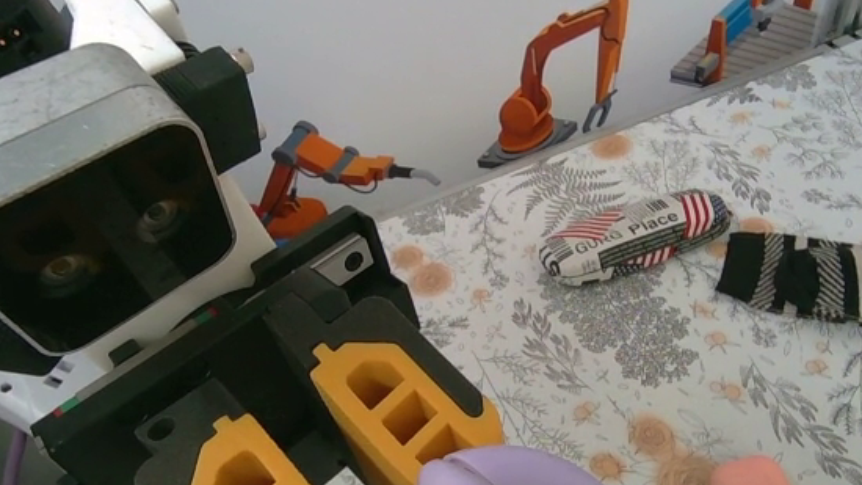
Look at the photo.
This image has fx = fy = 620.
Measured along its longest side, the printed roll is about 16.2 cm.
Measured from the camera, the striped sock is 45.8 cm away.
